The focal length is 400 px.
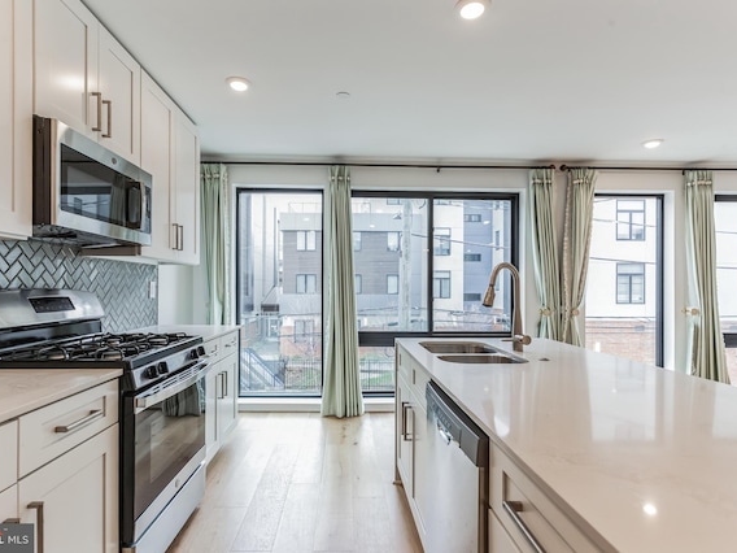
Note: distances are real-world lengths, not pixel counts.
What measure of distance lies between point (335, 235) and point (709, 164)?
3763mm

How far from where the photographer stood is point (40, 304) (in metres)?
1.84

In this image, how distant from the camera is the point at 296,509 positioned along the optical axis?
7.25 ft

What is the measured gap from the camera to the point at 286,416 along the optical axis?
3762 millimetres

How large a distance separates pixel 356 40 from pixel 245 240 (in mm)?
2512

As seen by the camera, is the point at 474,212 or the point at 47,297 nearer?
the point at 47,297

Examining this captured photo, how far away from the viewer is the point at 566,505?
656mm

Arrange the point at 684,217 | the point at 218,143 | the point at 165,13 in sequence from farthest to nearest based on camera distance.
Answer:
the point at 684,217
the point at 218,143
the point at 165,13

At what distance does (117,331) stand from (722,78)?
3.95 m

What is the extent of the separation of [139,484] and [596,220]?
444cm

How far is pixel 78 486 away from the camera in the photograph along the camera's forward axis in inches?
50.6

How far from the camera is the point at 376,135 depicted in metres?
3.30

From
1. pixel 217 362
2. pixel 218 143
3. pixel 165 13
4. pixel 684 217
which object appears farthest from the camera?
pixel 684 217

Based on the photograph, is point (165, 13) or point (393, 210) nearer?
point (165, 13)

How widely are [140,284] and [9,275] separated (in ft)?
3.95

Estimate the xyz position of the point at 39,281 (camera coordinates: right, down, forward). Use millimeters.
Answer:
(-1561, 21, 1883)

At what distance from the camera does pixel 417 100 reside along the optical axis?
2.64m

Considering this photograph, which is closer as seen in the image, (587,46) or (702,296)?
(587,46)

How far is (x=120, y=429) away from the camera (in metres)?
1.51

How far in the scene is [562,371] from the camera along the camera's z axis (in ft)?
5.36

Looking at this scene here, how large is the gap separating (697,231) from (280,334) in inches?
165

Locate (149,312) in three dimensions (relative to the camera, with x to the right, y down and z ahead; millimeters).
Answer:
(-1669, 272, 3048)

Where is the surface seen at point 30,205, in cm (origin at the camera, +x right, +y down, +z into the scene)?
(-120, -25, 141)
